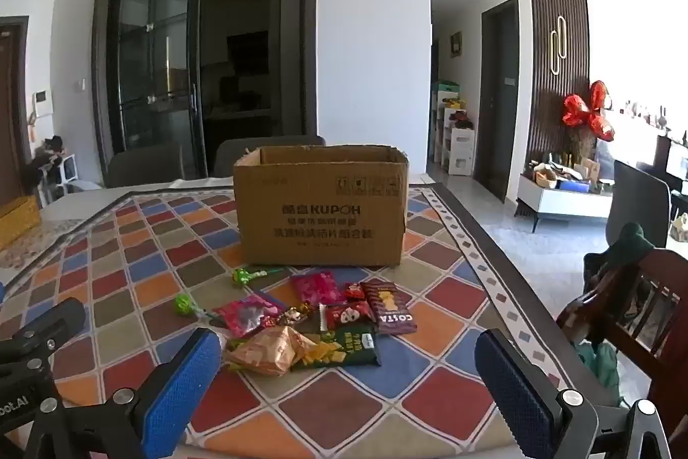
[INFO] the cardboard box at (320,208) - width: 22.7 cm.
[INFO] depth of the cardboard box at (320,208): 40.3 cm.
